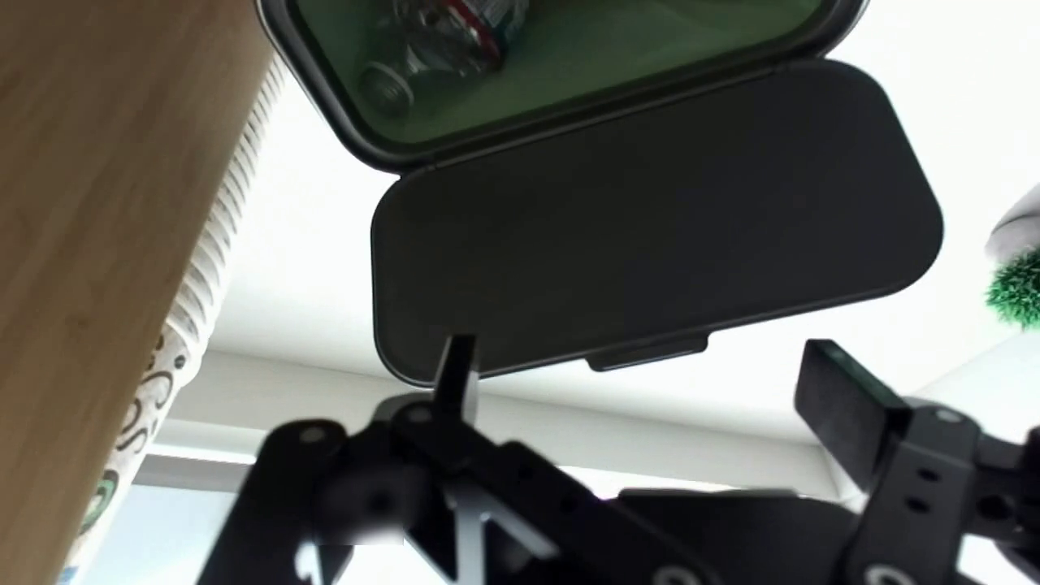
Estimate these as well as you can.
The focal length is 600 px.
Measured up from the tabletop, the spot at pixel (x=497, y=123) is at 21.8 centimetres.
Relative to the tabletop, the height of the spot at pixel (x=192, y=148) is 28.2 centimetres.
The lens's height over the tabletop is 46.4 centimetres.
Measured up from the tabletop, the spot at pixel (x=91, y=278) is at 35.4 centimetres.
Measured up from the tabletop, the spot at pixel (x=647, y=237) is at 30.4 centimetres.
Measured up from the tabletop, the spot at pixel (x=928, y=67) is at 0.0 centimetres.
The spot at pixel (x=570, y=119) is 22.2 centimetres above the tabletop.
